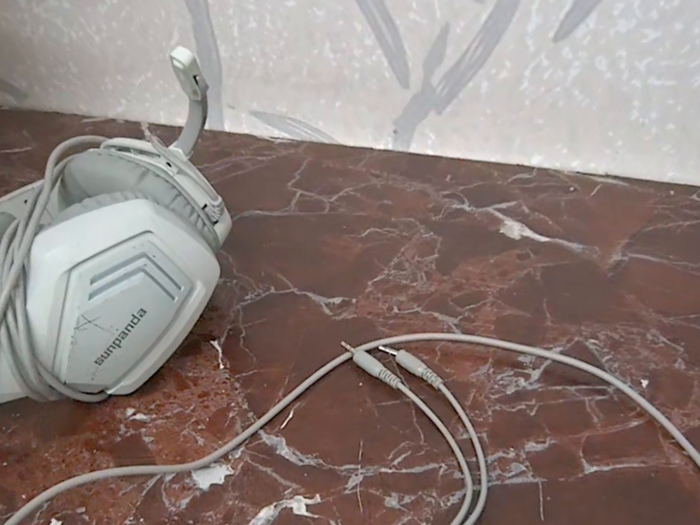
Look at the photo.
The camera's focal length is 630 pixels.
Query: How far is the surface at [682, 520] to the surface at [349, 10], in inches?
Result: Somewhere around 19 in.
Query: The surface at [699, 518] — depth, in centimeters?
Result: The surface at [699, 518] sits about 29 cm away.
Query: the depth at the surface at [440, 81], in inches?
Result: Close to 24 in.
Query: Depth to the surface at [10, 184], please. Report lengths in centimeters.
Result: I'd say 59 cm.
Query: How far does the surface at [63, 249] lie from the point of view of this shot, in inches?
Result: Its depth is about 13 in.
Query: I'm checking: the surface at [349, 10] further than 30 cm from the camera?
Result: yes
